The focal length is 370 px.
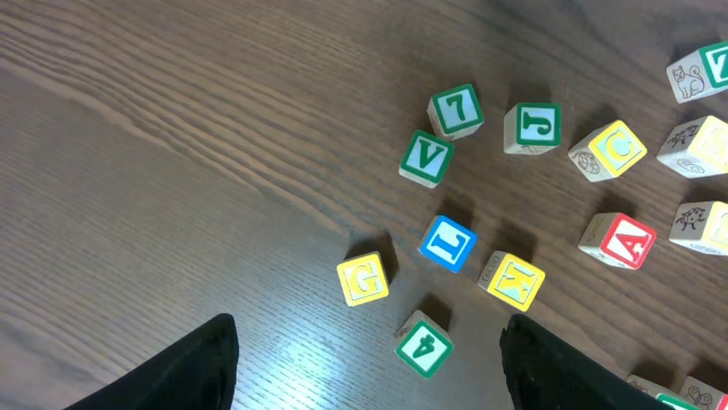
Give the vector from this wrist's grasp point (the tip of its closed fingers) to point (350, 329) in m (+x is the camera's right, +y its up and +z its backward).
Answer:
(-0.011, -0.061, -0.189)

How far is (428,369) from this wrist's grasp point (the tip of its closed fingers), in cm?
17.8

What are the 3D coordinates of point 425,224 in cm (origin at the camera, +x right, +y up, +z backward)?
(4.6, -1.5, -28.5)

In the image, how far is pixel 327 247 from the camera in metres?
0.289

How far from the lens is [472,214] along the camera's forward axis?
0.929 feet

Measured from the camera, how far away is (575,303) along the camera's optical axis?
0.275 meters

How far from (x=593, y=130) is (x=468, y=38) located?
12.0cm

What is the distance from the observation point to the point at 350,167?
11.47 inches

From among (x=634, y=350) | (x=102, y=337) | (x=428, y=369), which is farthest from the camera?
(x=102, y=337)

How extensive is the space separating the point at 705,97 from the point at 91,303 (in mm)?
508

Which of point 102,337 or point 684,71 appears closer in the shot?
point 684,71

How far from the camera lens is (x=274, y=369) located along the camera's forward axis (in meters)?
0.286

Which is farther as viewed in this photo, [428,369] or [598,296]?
[598,296]

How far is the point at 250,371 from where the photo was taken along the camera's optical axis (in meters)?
0.287

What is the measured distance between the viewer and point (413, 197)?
28.7 cm

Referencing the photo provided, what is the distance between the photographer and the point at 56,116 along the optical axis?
310 mm

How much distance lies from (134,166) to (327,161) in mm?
160

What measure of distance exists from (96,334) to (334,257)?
20.5cm

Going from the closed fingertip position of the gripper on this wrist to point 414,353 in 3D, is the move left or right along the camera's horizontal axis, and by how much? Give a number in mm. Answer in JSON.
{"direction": "right", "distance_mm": 34}

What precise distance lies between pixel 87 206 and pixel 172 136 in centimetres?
9.2

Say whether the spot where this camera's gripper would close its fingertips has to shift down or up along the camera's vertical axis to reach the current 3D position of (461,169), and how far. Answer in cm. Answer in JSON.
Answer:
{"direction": "up", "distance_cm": 6.2}

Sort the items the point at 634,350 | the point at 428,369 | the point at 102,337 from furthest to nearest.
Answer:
the point at 102,337 → the point at 634,350 → the point at 428,369

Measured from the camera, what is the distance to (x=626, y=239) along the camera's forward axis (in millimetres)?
246

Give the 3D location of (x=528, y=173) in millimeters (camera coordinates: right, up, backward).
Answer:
(124, 25, -282)

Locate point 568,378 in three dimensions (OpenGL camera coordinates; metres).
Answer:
(0.036, -0.031, -0.066)

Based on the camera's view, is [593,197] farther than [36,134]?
No

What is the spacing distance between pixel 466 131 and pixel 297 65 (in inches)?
5.73
